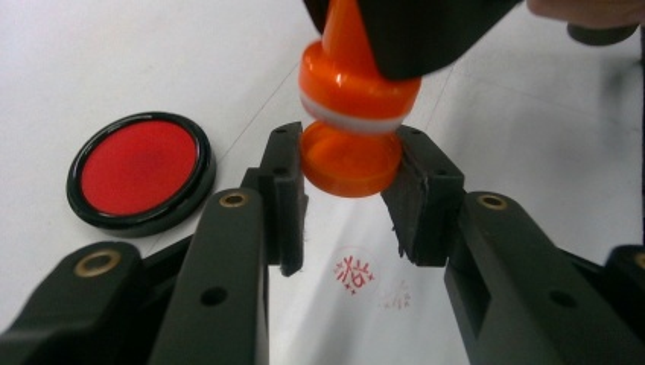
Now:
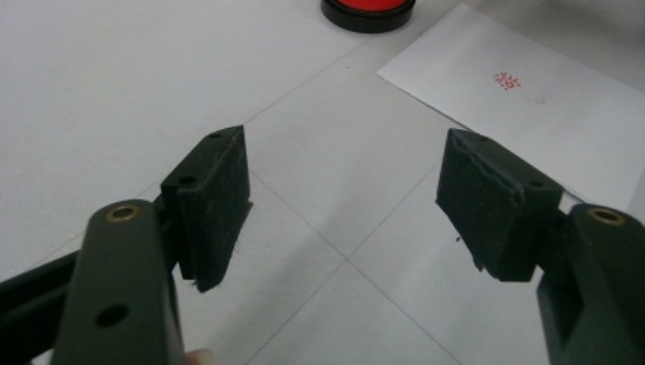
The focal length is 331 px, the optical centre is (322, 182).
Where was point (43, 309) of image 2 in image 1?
on the gripper
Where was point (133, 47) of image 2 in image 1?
out of view
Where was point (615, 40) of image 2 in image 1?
[483, 143]
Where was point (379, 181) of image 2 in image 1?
out of view
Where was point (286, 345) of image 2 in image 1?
out of view
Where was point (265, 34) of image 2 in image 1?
out of view
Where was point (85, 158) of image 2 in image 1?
out of view
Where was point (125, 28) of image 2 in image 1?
out of view
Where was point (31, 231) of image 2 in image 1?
out of view
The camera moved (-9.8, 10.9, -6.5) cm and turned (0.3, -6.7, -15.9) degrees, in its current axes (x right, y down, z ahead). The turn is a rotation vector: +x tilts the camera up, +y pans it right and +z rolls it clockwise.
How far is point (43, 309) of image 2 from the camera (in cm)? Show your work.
In image 1: it moves with the camera, so can't triangulate
Estimated depth ≈ 6.0 cm
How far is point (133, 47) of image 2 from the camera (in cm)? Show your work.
In image 1: out of view, so can't triangulate
Estimated depth ≈ 21.4 cm
